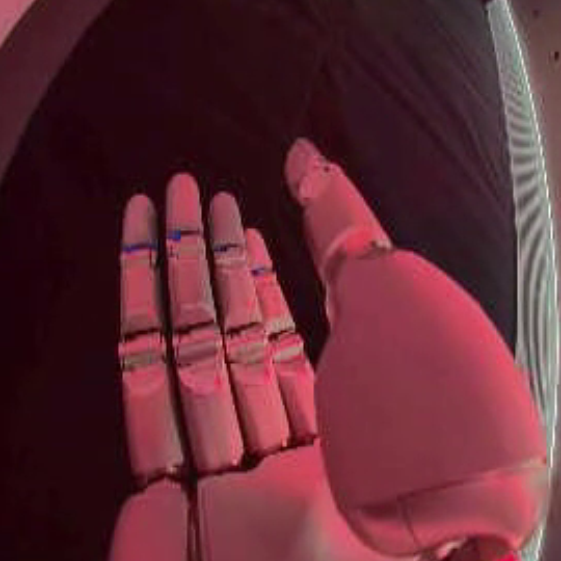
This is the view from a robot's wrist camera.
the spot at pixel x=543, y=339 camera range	1036 mm
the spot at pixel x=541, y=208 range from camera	1181 mm
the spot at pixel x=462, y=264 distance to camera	1012 mm
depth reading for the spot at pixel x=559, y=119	1082 mm
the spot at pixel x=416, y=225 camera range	912 mm
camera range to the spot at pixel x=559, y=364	979 mm
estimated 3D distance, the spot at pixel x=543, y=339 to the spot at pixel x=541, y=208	665 mm
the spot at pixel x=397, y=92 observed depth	935 mm
